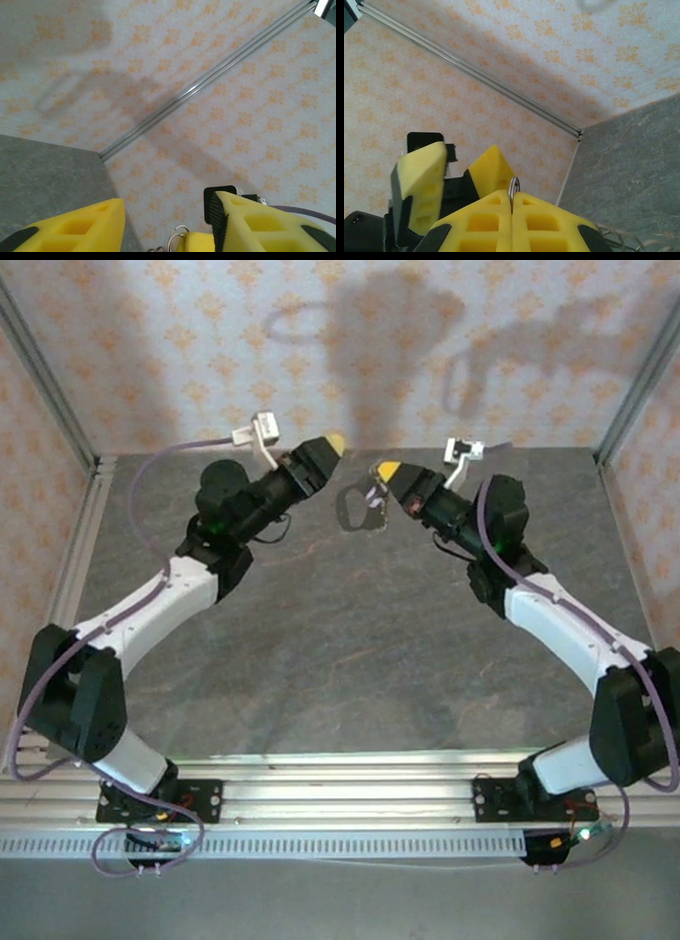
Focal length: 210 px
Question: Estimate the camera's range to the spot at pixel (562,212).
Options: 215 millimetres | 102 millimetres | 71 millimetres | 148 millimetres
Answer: 71 millimetres

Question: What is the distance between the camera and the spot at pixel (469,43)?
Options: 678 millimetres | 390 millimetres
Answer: 678 millimetres

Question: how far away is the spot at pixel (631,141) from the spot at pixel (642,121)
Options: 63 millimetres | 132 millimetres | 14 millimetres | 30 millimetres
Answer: 63 millimetres

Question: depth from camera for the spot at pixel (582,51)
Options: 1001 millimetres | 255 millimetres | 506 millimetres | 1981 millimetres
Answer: 506 millimetres

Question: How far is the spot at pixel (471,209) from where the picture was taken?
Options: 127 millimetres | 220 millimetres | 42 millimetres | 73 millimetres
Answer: 73 millimetres

